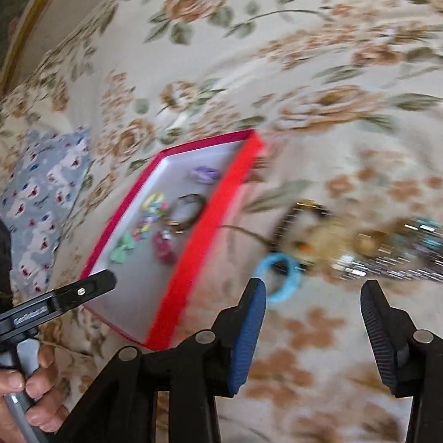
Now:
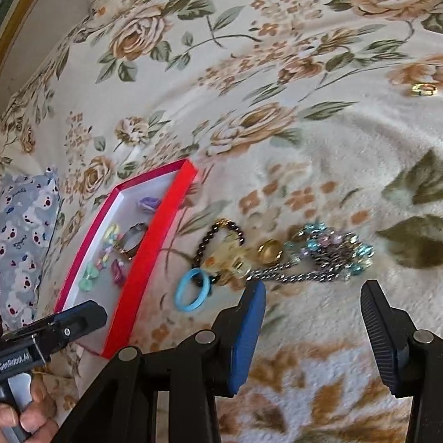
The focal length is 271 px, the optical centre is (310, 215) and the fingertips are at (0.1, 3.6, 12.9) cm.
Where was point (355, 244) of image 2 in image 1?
out of view
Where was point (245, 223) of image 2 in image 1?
[337, 208]
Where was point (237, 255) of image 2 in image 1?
[338, 244]
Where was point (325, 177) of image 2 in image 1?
[427, 171]
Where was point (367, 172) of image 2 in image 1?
out of view
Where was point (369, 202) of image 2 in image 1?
out of view
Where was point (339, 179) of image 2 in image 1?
out of view
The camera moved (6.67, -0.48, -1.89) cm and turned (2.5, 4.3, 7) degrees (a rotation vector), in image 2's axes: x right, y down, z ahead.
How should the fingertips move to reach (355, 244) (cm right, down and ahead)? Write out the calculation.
Match in image 1: out of view, so can't triangulate
Depth ≈ 17.9 cm
Right of the camera = (x − centre x) × depth / focal length = (355 − 310) × 17.9 / 271 = 3.0 cm
Down from the camera = (y − centre y) × depth / focal length = (244 − 215) × 17.9 / 271 = 1.9 cm
From the fingertips = (right, down, depth) − fingertips = (3.0, 1.9, 17.9) − (0.1, 3.6, 12.9) = (2.9, -1.7, 5.0) cm
Between the fingers? no
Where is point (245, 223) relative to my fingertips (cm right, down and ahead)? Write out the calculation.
Match in image 1: (337, 208)
Lens distortion: small
Corrected for the turn = (337, 208) rotated by (-2.5, -4.3, -7) degrees = (316, 218)
Disparity in x = 316 − 245 = 71 px
Pixels from centre = 316 − 310 = 6 px
Depth = (focal length × move right − pixels from centre × move ahead) / disparity = (271 × 6.67 − 6 × (-1.89)) / 71 = (1807.57 − (-11.34)) / 71 = 1818.91 / 71 = 25.6 cm
Right of the camera = (x − centre x) × depth / focal length = (245 − 310) × 25.6 / 271 = -6.1 cm
Down from the camera = (y − centre y) × depth / focal length = (223 − 215) × 25.6 / 271 = 0.8 cm
From the fingertips = (right, down, depth) − fingertips = (-6.1, 0.8, 25.6) − (0.1, 3.6, 12.9) = (-6.2, -2.8, 12.7) cm
Between the fingers? no
